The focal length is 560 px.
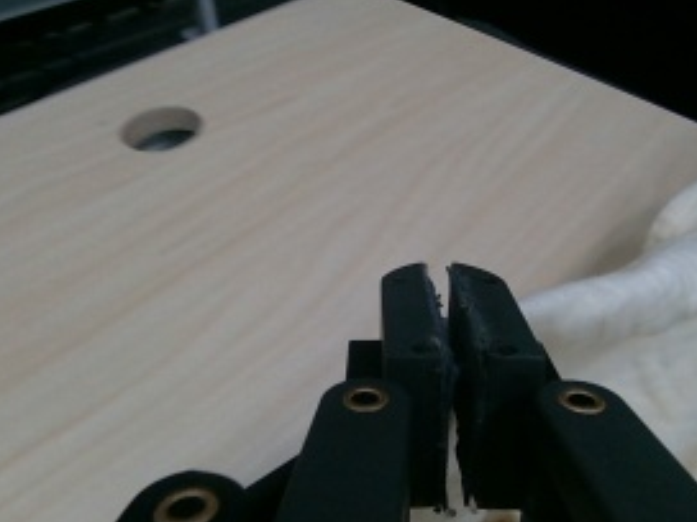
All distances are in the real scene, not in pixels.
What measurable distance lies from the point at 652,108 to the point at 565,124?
68mm

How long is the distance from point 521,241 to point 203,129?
8.27 inches

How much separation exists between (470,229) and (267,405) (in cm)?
14.1

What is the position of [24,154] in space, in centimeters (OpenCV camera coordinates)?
(-19.2, -6.3, 34.6)

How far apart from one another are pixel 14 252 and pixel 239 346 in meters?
0.13

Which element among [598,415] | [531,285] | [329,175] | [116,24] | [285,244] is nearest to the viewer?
[598,415]

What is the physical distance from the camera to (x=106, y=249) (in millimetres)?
291

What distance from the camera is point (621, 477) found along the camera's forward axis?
2.15 inches

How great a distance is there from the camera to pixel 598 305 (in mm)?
123

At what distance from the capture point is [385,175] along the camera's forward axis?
1.075 feet

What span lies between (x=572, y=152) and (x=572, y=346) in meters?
0.25

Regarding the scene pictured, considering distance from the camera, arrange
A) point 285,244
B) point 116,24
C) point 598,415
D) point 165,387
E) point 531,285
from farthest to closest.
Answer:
point 116,24
point 285,244
point 531,285
point 165,387
point 598,415

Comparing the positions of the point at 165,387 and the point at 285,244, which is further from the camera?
the point at 285,244

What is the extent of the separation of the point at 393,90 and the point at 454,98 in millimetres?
43

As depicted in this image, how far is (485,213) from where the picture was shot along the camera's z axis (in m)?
0.30

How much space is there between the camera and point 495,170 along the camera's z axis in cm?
32.8

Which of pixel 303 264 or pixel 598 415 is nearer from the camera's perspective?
pixel 598 415

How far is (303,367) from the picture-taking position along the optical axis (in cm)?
24.0

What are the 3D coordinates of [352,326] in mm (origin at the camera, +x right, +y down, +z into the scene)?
(2, 30, 254)

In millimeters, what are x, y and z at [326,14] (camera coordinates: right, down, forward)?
(-17, -206, 471)

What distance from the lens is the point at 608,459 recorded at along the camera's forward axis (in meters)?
0.06

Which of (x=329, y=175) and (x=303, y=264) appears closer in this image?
(x=303, y=264)

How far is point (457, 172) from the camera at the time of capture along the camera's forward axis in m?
0.33
